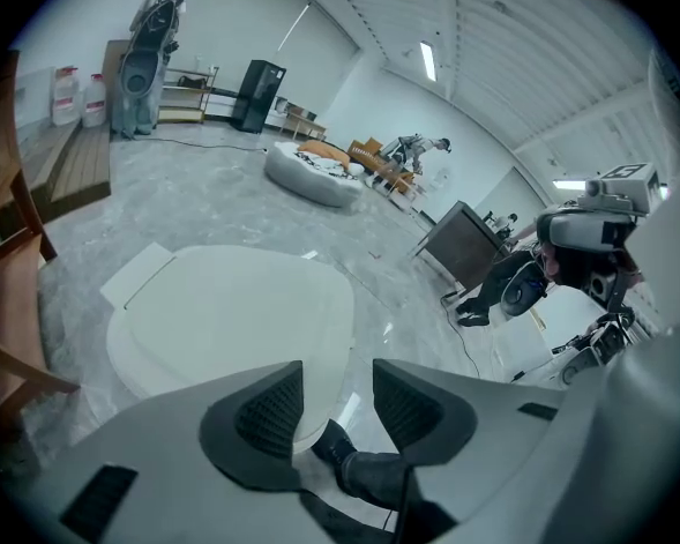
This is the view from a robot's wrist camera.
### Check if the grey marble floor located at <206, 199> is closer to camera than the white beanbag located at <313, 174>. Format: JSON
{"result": true}

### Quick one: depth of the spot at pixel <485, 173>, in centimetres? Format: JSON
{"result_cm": 311.1}

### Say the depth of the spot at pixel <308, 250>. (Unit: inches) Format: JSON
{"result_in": 38.4}

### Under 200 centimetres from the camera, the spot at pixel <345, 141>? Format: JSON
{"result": false}

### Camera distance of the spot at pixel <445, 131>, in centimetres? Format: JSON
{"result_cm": 313.7}

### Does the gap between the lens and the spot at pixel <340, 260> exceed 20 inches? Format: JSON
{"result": true}

